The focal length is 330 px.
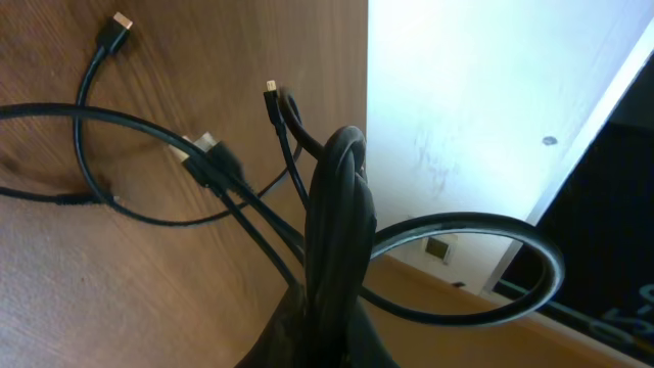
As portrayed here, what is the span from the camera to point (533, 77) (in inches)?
19.36

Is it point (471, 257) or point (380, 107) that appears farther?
point (471, 257)

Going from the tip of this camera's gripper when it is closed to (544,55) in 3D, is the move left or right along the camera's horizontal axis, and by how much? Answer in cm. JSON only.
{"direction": "right", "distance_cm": 30.7}

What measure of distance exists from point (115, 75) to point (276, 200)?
0.307 metres

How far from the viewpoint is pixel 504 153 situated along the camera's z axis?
60.5 centimetres

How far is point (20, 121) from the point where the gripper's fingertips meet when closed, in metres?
0.250

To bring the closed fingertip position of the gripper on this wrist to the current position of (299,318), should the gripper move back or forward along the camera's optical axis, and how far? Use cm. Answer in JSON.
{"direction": "back", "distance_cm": 2.5}

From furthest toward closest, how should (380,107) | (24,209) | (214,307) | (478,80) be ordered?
(380,107) > (478,80) > (214,307) > (24,209)

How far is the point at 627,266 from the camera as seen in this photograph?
2.337 ft

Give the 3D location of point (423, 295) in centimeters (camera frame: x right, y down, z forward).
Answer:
(28.2, 32.7, 97.3)

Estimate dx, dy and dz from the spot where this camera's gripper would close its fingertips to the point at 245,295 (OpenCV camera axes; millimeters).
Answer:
(-138, 154, 465)

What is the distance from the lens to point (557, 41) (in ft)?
1.461

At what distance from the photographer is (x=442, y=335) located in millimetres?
897

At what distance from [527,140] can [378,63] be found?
29.4 cm

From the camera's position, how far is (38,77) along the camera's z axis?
21.9 centimetres

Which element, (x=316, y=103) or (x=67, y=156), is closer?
(x=67, y=156)

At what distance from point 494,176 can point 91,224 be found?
2.122 ft

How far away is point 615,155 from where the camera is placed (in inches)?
22.57

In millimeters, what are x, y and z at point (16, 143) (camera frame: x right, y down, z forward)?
(-209, -28, 221)

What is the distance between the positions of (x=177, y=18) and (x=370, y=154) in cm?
57.1

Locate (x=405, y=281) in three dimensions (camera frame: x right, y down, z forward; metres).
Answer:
(0.237, 0.296, 1.014)

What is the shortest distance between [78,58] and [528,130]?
0.603 metres

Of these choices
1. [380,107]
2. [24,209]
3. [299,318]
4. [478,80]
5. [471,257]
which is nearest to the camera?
[299,318]

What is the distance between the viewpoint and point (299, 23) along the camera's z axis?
42.3 cm

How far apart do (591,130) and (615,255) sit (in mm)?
383

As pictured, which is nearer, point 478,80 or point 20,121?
point 20,121

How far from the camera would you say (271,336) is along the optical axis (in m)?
0.065
